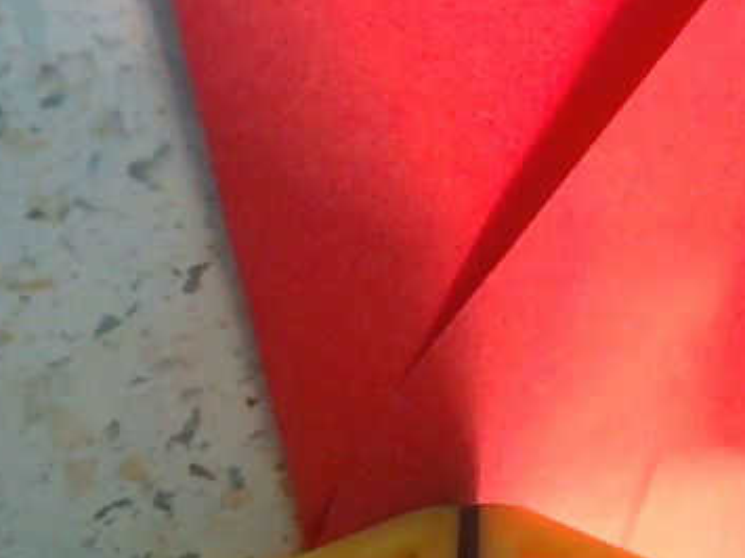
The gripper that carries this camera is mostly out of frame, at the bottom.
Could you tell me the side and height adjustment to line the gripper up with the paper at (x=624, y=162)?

About 1.6 centimeters to the right and 4.3 centimeters up.

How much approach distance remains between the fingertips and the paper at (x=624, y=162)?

The paper at (x=624, y=162) is 1.0 centimeters ahead.

